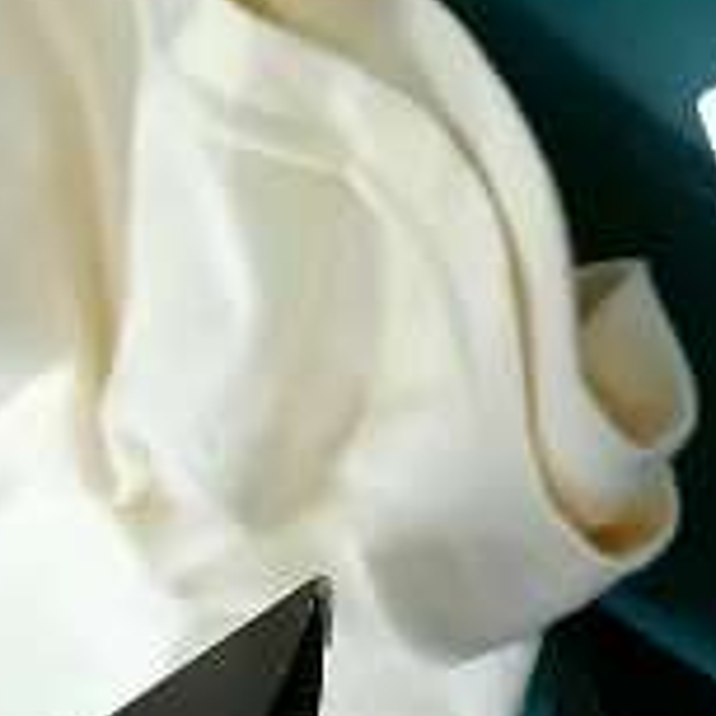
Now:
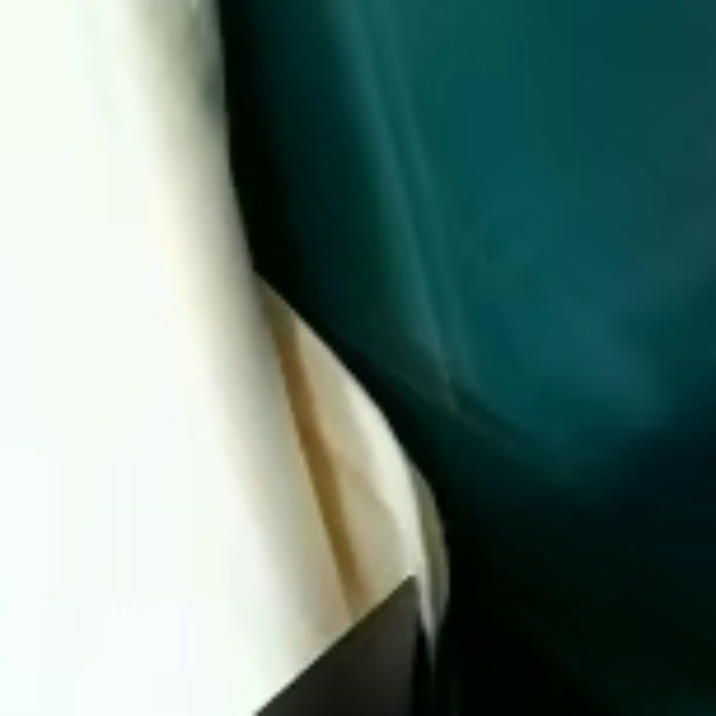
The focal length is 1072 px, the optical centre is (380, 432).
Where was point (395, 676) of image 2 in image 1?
on the gripper
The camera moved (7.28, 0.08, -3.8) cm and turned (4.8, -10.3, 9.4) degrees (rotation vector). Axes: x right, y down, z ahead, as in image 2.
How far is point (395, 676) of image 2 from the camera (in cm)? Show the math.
Match in image 1: it moves with the camera, so can't triangulate
Estimated depth ~ 12.9 cm
